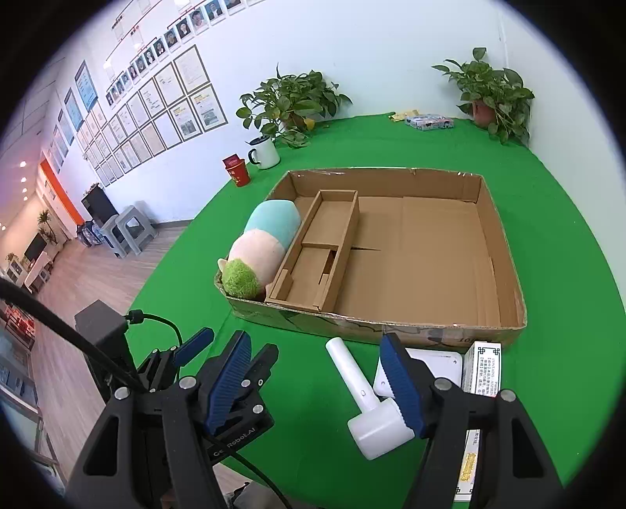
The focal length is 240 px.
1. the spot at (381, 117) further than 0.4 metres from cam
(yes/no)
Yes.
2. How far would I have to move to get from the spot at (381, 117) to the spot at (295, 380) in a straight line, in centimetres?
110.3 centimetres.
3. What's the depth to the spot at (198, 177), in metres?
1.581 metres.
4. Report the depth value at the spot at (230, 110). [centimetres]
110.3 centimetres.
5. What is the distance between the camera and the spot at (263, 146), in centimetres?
70.2 centimetres.
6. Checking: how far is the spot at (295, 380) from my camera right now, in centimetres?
29.1 centimetres.
